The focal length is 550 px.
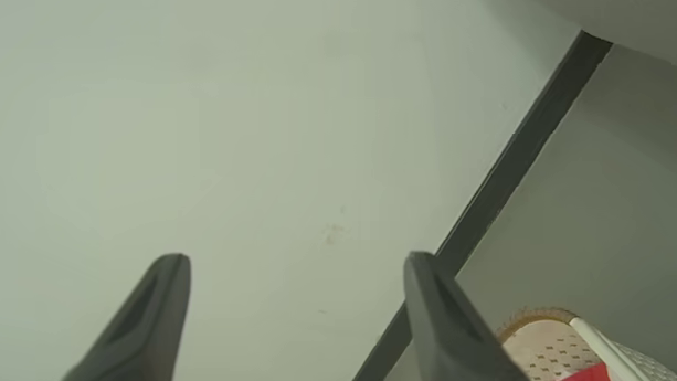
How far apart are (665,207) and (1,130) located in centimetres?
69.3

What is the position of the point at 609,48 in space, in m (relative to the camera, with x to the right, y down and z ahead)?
(0.321, -0.168, 0.657)

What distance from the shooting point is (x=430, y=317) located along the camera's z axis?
9.1 centimetres

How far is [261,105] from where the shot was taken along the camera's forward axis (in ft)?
2.016

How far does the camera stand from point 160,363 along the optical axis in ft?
0.279

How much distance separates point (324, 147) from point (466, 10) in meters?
0.218

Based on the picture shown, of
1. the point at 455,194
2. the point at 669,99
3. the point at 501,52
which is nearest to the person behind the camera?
the point at 669,99

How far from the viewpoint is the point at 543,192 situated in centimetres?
67.8

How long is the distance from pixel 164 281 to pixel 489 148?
2.124 feet

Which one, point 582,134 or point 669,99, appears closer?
point 669,99

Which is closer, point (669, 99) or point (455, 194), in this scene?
point (669, 99)

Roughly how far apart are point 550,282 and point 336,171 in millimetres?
288

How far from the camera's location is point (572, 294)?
58.8 centimetres

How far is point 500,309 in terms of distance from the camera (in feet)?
2.214

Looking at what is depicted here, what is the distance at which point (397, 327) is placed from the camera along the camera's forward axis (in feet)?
2.635

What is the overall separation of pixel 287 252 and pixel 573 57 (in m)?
0.426

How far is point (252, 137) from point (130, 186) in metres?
0.156

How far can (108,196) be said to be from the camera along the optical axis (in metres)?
0.626

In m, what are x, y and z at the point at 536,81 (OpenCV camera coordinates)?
(0.239, -0.131, 0.668)

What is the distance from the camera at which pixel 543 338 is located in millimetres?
468

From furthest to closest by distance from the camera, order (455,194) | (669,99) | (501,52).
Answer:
(455,194)
(501,52)
(669,99)

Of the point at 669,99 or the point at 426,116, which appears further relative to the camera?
the point at 426,116

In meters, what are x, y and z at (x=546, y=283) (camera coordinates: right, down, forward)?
(0.247, 0.110, 0.626)
